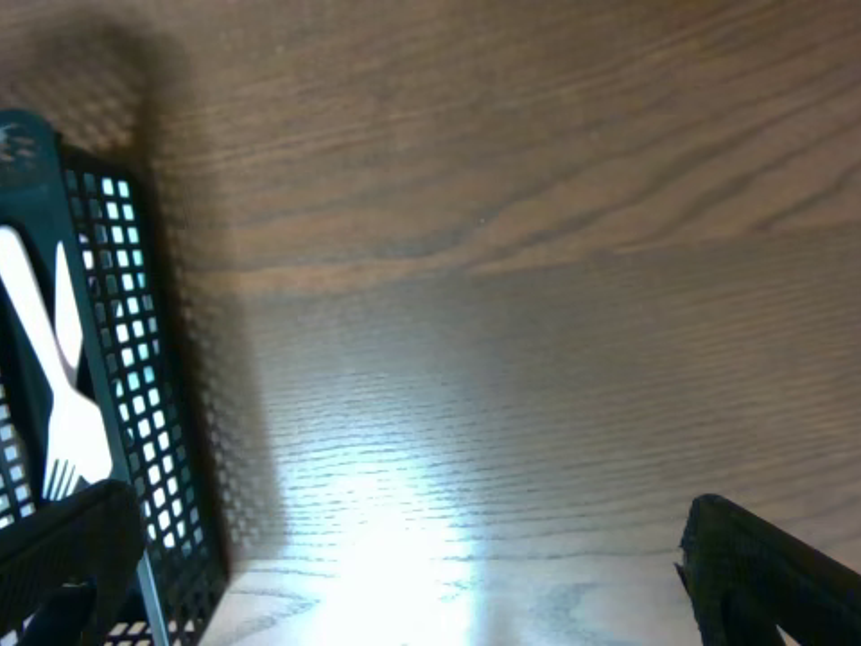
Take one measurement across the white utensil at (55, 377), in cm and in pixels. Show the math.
Actual size ≈ 13.3 cm
Opposite edges: (27, 255), (78, 477)
Size in pixels = √((78 - 27)² + (477 - 255)²) = 228 px
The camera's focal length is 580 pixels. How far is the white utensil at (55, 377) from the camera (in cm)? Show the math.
Distance from the camera = focal length × actual size / size in pixels = 580 × 13.3 / 228 = 33.8 cm
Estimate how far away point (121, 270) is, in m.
0.289
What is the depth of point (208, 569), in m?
0.336
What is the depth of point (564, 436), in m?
0.316
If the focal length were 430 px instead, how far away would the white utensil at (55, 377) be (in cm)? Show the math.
Distance from the camera = focal length × actual size / size in pixels = 430 × 13.3 / 228 = 25.1 cm
